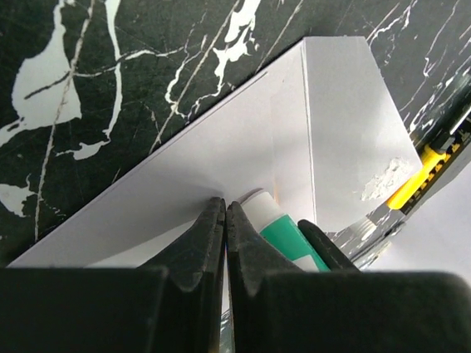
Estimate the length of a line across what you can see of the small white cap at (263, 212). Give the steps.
Actual size ≈ 1.5 cm
Edges: (251, 195), (271, 223)
Size in the image = sqrt((271 - 251)^2 + (223 - 195)^2) = 34 px
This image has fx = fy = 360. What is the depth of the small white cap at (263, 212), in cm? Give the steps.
Depth = focal length * actual size / size in the image = 360 * 1.5 / 34 = 15.9 cm
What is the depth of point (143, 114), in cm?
9.2
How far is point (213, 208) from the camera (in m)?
0.128
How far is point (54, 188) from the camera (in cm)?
9.1
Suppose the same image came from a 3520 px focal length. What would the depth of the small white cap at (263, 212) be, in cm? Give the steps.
Depth = focal length * actual size / size in the image = 3520 * 1.5 / 34 = 155.3 cm
